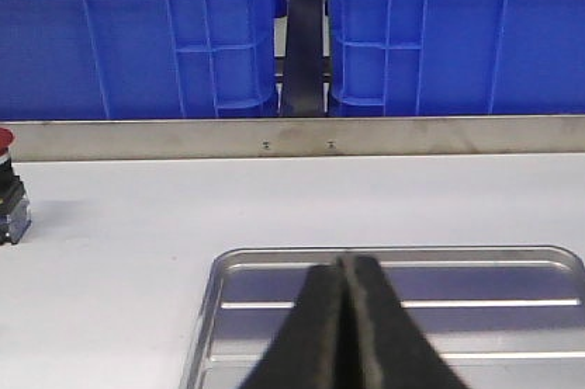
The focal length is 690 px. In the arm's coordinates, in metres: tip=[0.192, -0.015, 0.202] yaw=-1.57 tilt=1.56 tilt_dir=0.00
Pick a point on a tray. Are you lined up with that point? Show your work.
Tray: at (505, 330)
Where the gripper would land if lowered straight down: below the image
Offset right in the image ≈ 0.093 m
Offset up in the image ≈ 0.232 m
Image right, in the arm's axes = (cos(yaw), sin(yaw)) = (cos(-1.57), sin(-1.57)) = (0.001, -1.000)
Image up, in the arm's axes = (-sin(yaw), cos(yaw)) = (1.000, 0.001)
Move = offset right × image right + offset up × image up = 0.093 × (0.001, -1.000) + 0.232 × (1.000, 0.001) = (0.232, -0.093) m
New position = tip + move = (0.192, -0.015) + (0.232, -0.093) = (0.424, -0.108) m
Distance to move = √(0.232² + (-0.093)²) = 0.250 m
Lined up (within 0.02 m)? 0.250 ≥ 0.02, so no
